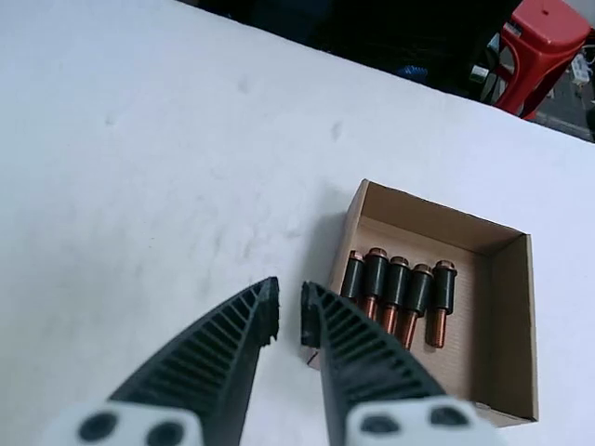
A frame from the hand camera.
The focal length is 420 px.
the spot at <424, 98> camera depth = 48.1 cm.
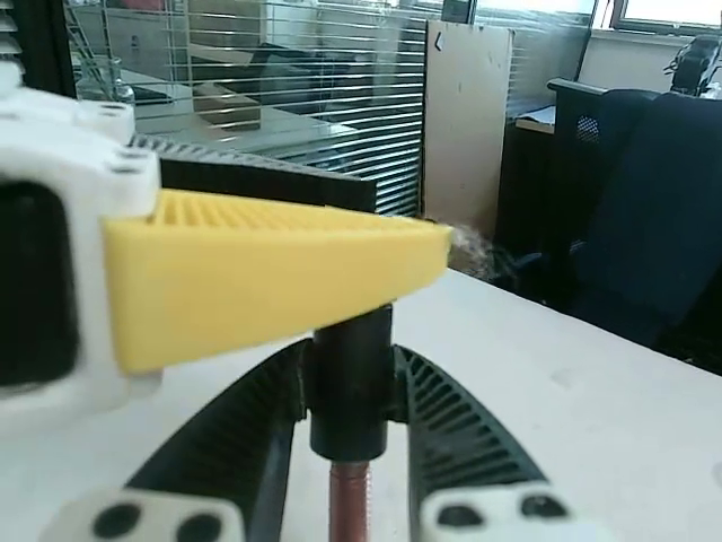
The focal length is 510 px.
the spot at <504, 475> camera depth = 8.7 cm.
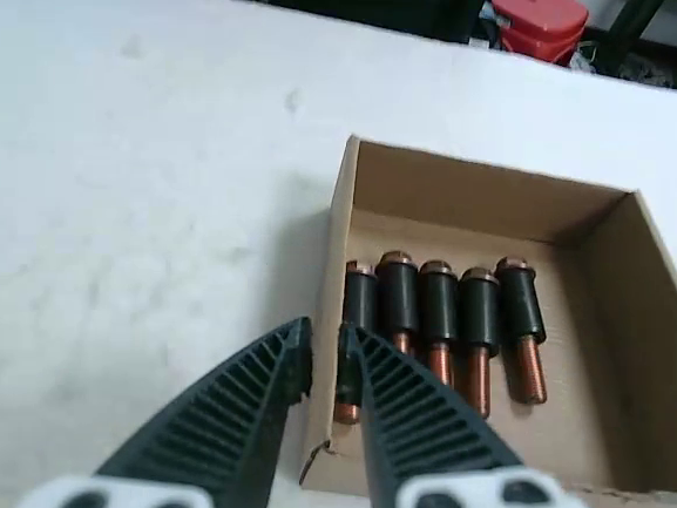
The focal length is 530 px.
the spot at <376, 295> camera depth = 24.4 cm.
